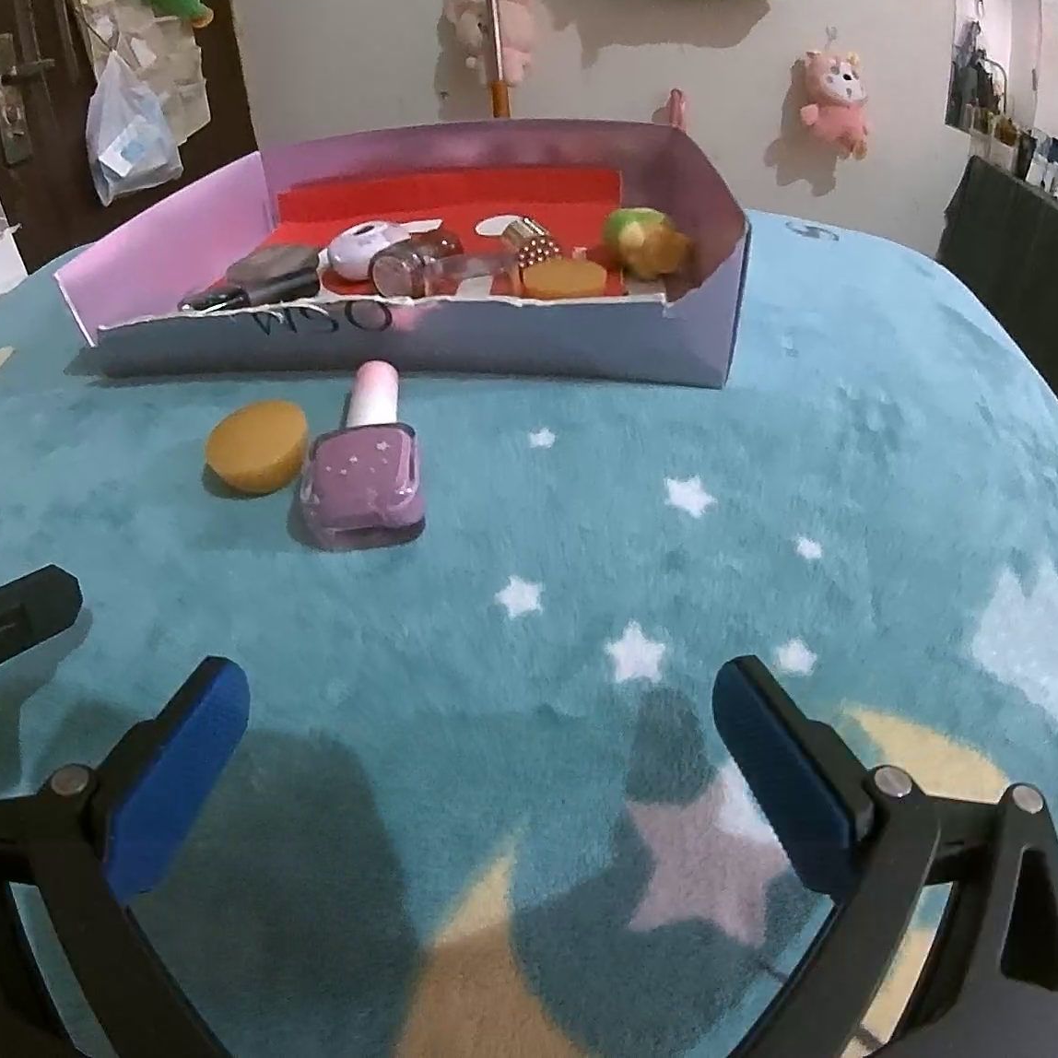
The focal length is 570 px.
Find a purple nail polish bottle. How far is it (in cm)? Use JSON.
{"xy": [362, 498], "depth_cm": 15.5}
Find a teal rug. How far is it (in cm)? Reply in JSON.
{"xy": [479, 827], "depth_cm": 10.7}
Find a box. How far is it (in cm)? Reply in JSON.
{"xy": [126, 286], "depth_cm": 26.3}
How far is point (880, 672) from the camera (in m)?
0.116
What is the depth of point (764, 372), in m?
0.209
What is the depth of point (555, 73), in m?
0.985
